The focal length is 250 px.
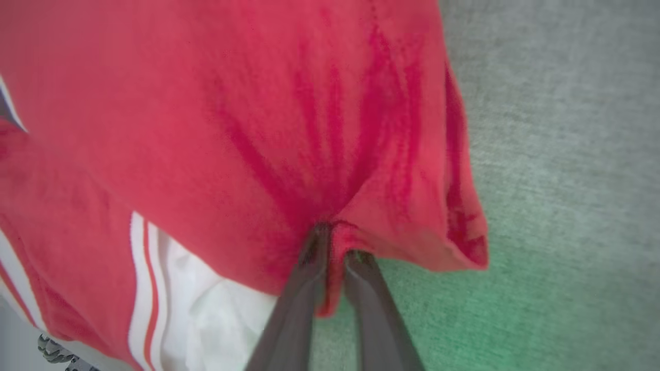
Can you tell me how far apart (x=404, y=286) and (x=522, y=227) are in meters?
0.04

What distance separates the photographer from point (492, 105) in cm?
6.8

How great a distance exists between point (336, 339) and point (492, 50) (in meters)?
0.11

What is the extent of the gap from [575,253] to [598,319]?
0.02 meters

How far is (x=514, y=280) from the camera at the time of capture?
7.4 cm

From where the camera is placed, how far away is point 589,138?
2.53 inches

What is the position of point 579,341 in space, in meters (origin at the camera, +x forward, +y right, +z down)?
(0.072, 0.075, 0.047)

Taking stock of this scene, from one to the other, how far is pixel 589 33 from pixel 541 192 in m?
0.04

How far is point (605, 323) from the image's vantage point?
0.229ft

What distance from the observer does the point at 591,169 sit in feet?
0.21

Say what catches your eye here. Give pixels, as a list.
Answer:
- garment [258, 103]

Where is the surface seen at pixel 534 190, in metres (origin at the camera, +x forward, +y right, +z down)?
(0.069, 0.057, 0.001)

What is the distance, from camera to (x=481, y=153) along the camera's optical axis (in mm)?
71

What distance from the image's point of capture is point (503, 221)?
0.236ft

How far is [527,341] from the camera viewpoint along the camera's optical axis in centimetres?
7.6
